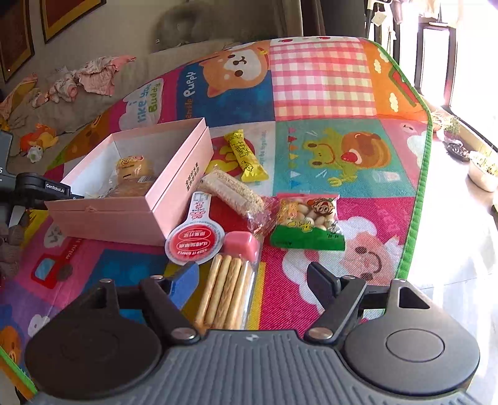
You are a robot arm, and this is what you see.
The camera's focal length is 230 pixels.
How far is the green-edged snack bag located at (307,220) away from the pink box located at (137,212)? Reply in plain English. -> The green-edged snack bag located at (307,220) and the pink box located at (137,212) sit about 6.6 inches from each other.
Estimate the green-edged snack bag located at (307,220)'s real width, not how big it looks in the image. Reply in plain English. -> The green-edged snack bag located at (307,220) has a width of 2.4 inches.
